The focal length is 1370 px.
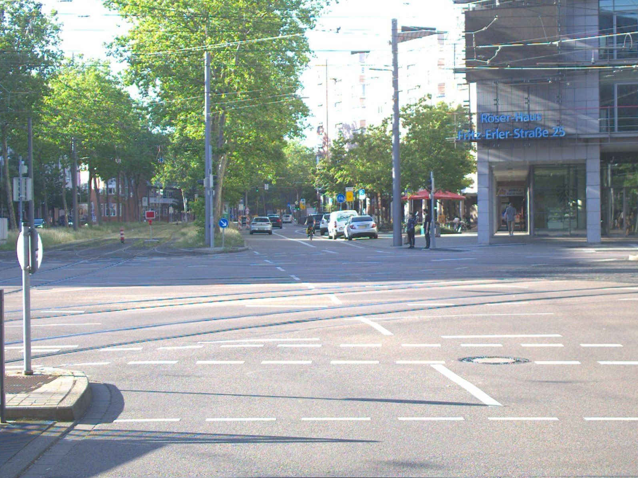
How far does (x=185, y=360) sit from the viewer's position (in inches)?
573

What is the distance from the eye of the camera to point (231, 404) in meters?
11.2

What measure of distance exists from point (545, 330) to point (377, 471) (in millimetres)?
10070

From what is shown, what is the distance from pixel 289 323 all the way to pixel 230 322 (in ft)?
2.94

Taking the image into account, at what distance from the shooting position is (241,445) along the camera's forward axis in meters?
9.21

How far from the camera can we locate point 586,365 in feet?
46.2

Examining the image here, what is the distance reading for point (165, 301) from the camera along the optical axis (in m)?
25.1

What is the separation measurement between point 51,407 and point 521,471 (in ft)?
12.6

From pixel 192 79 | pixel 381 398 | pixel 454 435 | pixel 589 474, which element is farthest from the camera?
pixel 192 79

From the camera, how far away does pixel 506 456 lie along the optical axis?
875 centimetres

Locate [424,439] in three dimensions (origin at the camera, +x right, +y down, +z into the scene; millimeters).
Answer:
(724, 1367, 9338)

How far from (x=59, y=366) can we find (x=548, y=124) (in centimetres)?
5129

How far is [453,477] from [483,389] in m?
3.98

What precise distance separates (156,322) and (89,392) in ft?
30.0

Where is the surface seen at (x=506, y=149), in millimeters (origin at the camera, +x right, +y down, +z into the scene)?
(8849, -4186, 64381)

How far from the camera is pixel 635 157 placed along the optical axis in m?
67.3

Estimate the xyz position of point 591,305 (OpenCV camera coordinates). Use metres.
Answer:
(4.42, 1.07, 22.14)

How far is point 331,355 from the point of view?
49.7ft

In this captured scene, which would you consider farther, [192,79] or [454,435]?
[192,79]

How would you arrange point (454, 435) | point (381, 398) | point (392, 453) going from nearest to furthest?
point (392, 453), point (454, 435), point (381, 398)

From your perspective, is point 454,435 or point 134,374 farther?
point 134,374

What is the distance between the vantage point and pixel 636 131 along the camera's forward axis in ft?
201

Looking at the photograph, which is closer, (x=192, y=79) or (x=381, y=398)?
(x=381, y=398)
